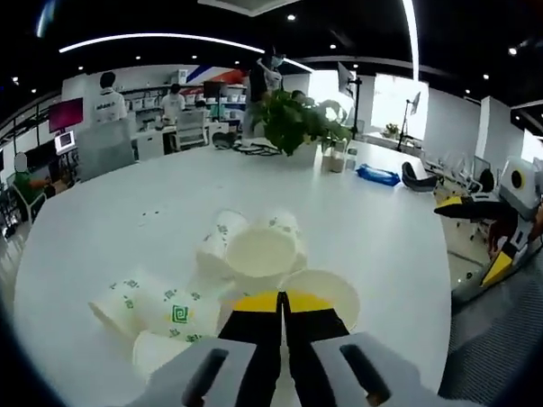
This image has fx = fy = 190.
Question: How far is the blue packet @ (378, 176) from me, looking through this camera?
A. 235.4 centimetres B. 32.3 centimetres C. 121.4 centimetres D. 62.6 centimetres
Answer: D.

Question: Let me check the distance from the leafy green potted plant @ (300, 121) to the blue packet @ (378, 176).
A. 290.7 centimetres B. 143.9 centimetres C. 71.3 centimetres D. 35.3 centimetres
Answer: D.

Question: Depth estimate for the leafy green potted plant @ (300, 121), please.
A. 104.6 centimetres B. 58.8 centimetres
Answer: B.

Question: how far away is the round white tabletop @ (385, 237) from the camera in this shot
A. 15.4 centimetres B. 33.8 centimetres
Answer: B.

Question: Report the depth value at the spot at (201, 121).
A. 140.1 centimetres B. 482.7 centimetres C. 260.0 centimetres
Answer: C.

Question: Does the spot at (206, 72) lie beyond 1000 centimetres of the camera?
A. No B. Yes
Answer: A.

